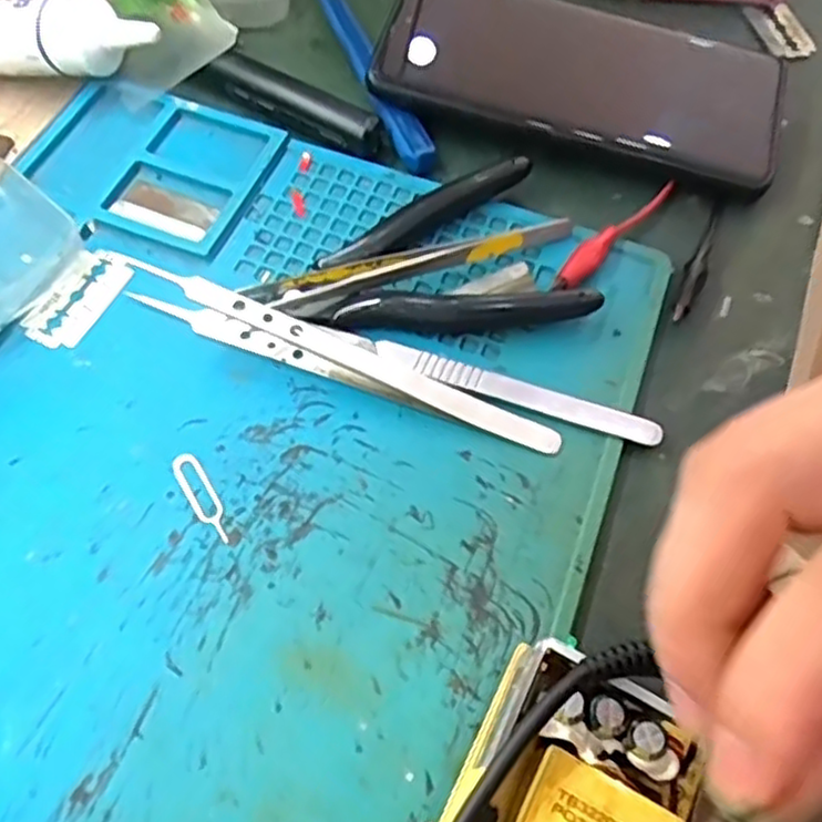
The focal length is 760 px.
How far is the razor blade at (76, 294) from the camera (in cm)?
26.8
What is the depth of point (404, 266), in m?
0.27
